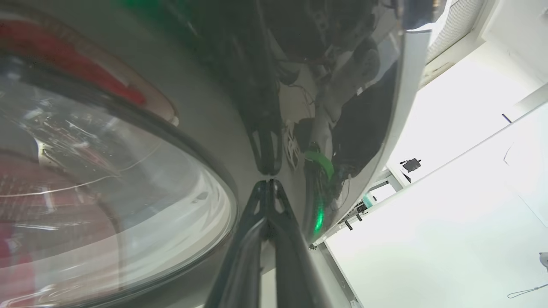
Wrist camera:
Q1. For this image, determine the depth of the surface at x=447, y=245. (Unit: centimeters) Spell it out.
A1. One hundred fourteen centimetres.

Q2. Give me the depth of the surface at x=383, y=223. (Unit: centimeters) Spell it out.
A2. One hundred thirty-five centimetres.

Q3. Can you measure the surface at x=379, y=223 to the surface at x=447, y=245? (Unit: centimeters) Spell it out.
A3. Thirty-seven centimetres.

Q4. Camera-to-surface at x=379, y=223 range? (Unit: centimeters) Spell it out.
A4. One hundred thirty-six centimetres.

